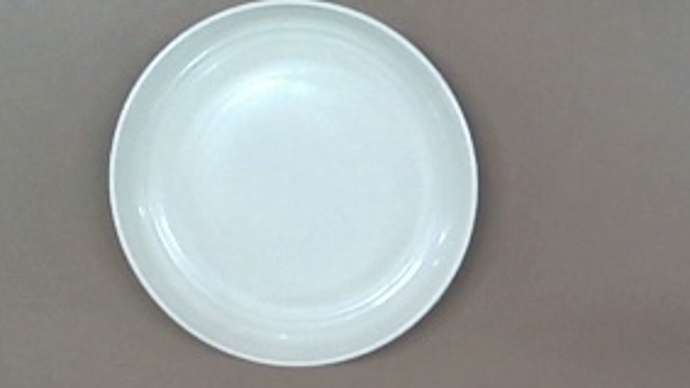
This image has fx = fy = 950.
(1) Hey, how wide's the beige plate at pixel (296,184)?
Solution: My estimate is 20 cm.
